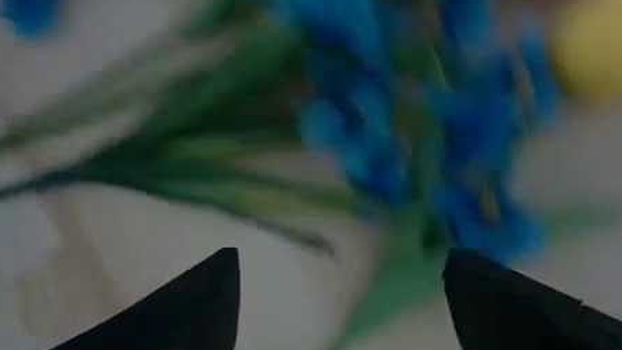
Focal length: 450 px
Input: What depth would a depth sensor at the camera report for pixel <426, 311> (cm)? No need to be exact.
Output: 18 cm
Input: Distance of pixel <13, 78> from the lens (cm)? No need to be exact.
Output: 22 cm
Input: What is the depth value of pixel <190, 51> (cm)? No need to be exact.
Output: 20 cm
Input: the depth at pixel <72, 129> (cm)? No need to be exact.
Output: 22 cm
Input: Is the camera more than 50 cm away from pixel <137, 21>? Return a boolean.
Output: False
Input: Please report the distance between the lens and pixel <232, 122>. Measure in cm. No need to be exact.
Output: 19 cm
